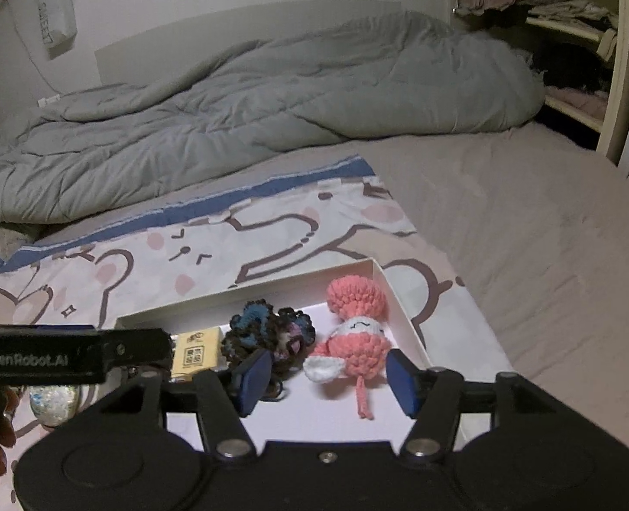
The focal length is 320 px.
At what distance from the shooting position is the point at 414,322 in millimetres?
330

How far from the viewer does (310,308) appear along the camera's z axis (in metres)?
0.374

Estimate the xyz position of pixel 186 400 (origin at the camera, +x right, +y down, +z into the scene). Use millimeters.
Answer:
(-38, 42, 82)

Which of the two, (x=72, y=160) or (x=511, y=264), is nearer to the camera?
(x=511, y=264)

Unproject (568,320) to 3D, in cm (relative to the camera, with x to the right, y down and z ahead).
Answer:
(32.9, 8.0, 31.6)

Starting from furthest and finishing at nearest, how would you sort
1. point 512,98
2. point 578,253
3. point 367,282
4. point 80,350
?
point 512,98
point 578,253
point 367,282
point 80,350

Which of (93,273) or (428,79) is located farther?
(428,79)

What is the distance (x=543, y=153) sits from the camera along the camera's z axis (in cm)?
64.0

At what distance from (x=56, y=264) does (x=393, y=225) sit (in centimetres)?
63.4

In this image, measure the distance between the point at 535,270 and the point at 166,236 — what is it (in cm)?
59.2

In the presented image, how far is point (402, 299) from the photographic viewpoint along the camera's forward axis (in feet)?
1.148

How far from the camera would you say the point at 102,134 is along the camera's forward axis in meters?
0.723

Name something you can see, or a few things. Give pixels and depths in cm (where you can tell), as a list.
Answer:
- glittery blue ornament (56, 399)
- yellow tissue pack (194, 354): 30.7 cm
- shallow white box (255, 289): 35.3 cm

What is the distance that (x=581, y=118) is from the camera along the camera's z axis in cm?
64.8

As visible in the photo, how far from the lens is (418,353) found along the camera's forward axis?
10.52 inches

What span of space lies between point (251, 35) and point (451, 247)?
1.018 meters

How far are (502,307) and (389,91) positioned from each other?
63.0cm

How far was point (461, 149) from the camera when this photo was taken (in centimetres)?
68.2
